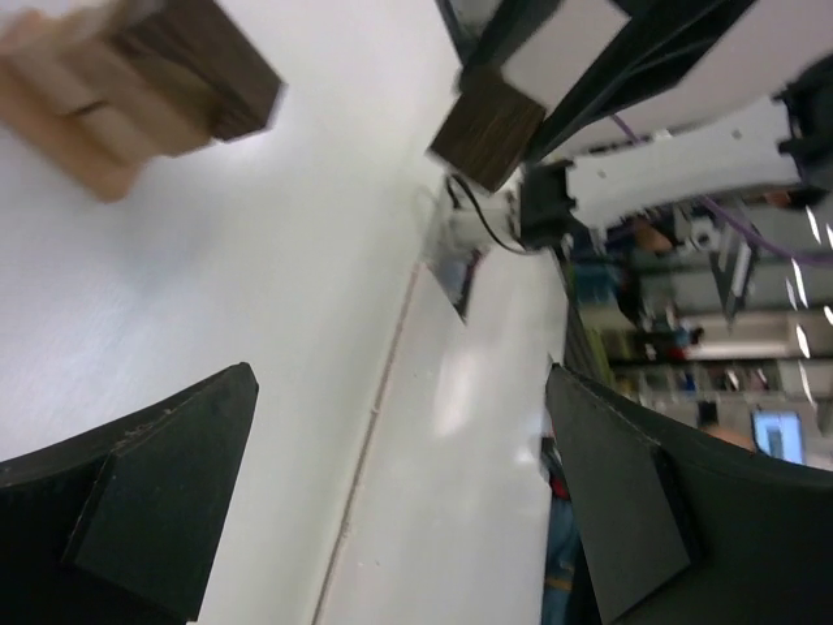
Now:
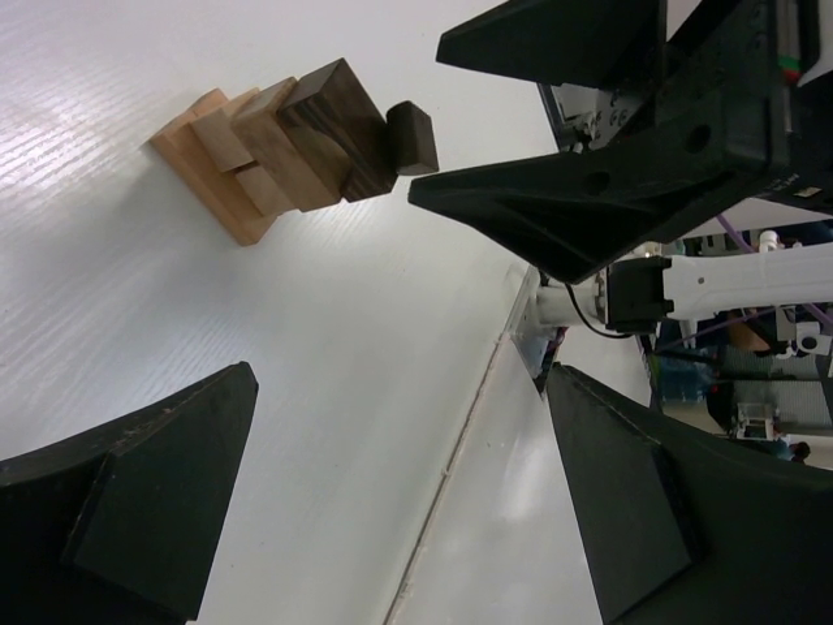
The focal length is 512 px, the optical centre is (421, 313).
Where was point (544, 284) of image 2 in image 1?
[456, 206]
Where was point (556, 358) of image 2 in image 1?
[475, 281]
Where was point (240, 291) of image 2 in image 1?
[114, 254]
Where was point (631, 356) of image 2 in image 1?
[547, 267]
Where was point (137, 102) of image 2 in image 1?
out of view
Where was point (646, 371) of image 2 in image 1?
[561, 280]
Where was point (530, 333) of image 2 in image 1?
[446, 259]
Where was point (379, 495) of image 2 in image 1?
[308, 444]
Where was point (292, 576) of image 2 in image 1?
[226, 540]
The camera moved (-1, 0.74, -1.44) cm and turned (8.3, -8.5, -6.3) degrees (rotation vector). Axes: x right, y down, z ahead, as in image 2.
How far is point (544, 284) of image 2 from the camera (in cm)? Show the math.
Same point in image 1: (456, 206)
Lens distortion: small
Corrected for the turn = (456, 206) rotated by (-8.3, 8.5, 6.3) degrees = (540, 289)
Disparity in y = 289 - 284 = 5 px, too small to triangulate
Depth by eye ≈ 63.1 cm
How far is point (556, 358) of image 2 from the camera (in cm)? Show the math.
Same point in image 1: (475, 281)
Lens distortion: small
Corrected for the turn = (475, 281) rotated by (-8.3, 8.5, 6.3) degrees = (553, 366)
Disparity in y = 366 - 358 = 8 px, too small to triangulate
Depth by eye ≈ 68.5 cm
